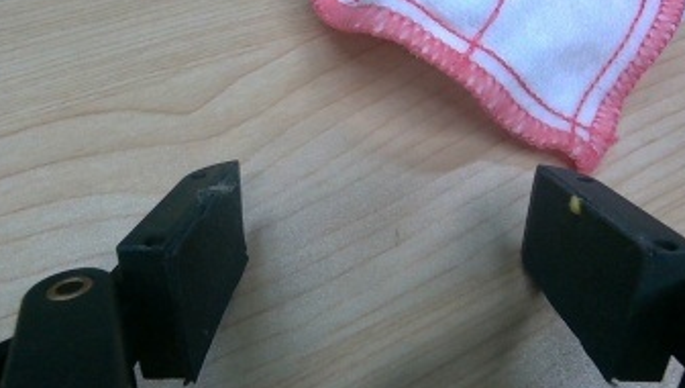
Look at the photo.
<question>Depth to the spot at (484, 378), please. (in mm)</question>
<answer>Around 93 millimeters.</answer>
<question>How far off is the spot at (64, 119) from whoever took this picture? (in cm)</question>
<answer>12.2 centimeters, roughly.</answer>
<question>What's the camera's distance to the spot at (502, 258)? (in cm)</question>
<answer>Maybe 10.4 centimeters.</answer>
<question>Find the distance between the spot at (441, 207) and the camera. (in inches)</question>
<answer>It's about 4.3 inches away.</answer>
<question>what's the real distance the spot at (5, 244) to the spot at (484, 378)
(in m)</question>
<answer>Straight line: 0.114 meters.</answer>
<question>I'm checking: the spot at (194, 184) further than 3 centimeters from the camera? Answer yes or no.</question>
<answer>yes</answer>
